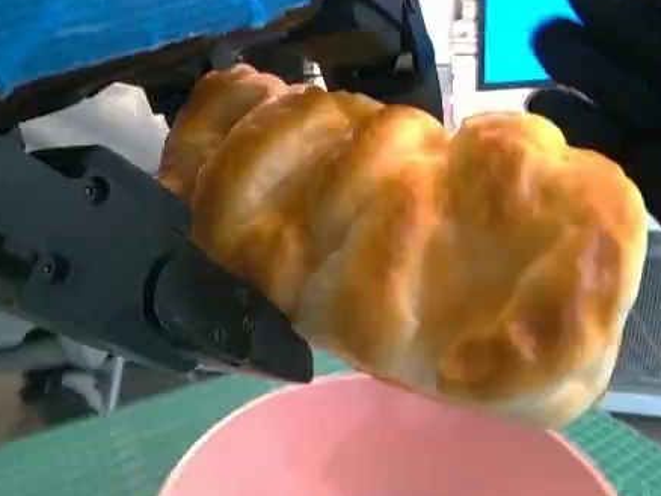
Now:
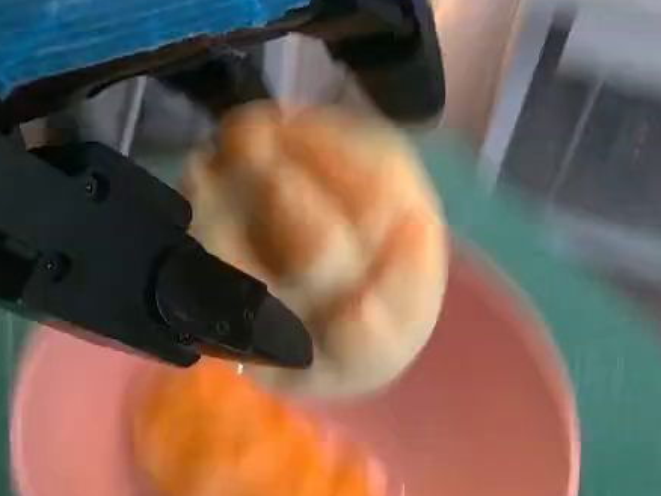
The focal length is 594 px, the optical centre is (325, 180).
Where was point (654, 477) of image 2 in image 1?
out of view
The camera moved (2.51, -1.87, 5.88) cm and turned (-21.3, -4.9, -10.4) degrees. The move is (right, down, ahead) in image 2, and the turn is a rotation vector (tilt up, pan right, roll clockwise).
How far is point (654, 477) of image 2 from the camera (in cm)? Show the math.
In image 1: out of view, so can't triangulate
Estimated depth ≈ 29.5 cm
